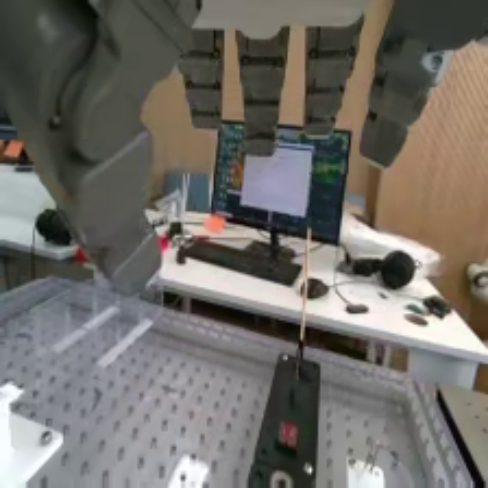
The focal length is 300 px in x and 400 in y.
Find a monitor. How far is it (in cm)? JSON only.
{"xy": [330, 155], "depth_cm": 111.3}
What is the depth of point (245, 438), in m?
0.357
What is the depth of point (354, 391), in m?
0.451
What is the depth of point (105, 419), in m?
0.358
